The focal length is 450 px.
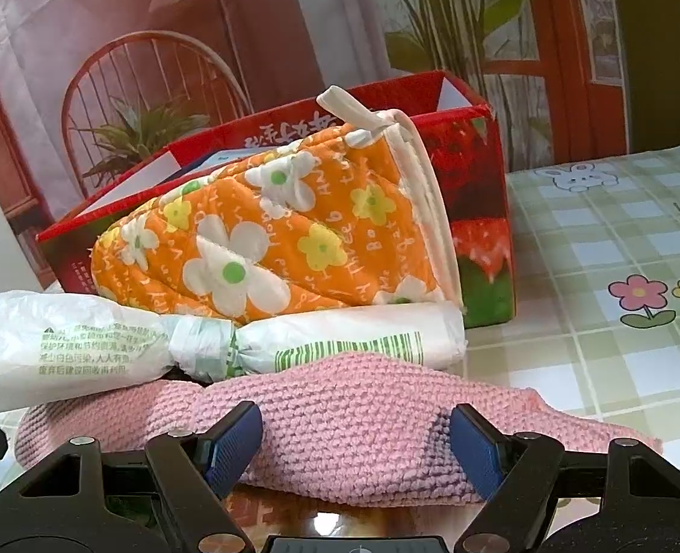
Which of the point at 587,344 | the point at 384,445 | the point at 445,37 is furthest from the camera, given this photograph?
the point at 445,37

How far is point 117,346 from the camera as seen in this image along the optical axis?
167mm

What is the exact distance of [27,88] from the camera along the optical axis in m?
0.67

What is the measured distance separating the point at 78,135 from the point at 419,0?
2.078 feet

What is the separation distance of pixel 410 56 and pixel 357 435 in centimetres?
52.1

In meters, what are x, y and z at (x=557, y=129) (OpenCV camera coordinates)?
(0.280, -0.198, 0.517)

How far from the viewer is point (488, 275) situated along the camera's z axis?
251mm

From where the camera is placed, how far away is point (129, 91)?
643 millimetres

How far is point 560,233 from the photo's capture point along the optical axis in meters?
0.34

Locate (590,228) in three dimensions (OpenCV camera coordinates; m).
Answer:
(0.208, -0.043, 0.334)

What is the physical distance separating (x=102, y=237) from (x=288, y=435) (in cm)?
19.1

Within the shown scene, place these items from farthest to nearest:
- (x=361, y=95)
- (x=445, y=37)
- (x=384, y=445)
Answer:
(x=445, y=37) → (x=361, y=95) → (x=384, y=445)

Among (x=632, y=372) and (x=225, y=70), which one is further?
(x=225, y=70)

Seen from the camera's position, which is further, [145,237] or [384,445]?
[145,237]

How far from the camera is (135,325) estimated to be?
180 millimetres

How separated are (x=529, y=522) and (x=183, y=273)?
0.728ft

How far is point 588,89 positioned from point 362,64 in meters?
0.30

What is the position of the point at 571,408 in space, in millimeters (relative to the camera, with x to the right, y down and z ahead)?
(117, 65, 198)

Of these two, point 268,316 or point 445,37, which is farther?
point 445,37

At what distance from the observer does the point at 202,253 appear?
236 mm

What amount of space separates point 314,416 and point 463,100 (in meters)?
0.22

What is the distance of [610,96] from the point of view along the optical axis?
0.47m

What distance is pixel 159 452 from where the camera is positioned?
3.23 inches
